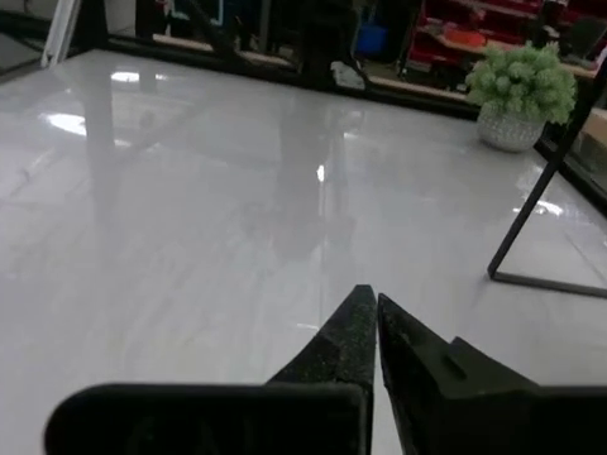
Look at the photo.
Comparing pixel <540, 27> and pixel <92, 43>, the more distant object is pixel <540, 27>.
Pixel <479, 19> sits 338.6cm from the camera.
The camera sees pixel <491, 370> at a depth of 6.1cm.
